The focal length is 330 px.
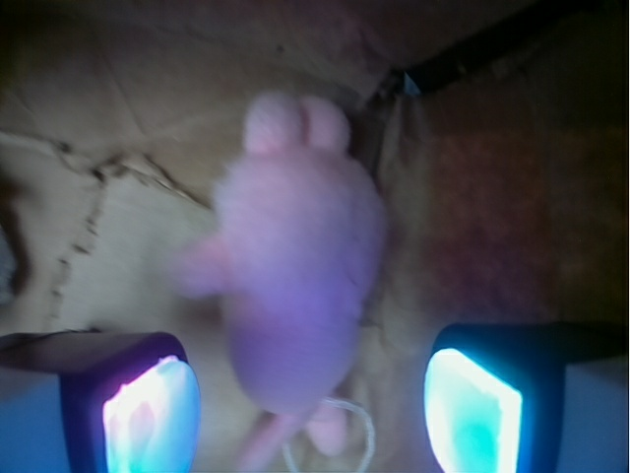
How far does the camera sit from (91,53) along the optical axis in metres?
0.10

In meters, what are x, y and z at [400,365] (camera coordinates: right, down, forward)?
(0.032, 0.040, 0.102)

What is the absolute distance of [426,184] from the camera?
9.7 centimetres

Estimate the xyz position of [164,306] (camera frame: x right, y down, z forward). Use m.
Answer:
(-0.043, 0.021, 0.101)

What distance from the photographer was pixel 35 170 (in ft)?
0.32

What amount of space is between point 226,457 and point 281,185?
9.1 cm

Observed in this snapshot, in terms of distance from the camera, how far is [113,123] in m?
0.10

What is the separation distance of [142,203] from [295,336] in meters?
0.07

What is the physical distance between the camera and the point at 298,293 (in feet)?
0.22

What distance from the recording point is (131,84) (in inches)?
4.00

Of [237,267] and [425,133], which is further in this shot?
[425,133]

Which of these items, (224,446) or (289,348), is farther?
(224,446)

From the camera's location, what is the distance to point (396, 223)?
0.328 feet

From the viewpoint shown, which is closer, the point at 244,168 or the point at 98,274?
the point at 244,168

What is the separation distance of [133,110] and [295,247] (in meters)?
0.08

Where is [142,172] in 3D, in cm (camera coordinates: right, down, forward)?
(-5.0, -2.1, 10.1)

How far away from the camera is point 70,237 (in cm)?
9.9

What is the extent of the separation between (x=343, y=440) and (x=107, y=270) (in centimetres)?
9.0

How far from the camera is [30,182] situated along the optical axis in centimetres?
9.8

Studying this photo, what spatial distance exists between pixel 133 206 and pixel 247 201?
2.10 inches
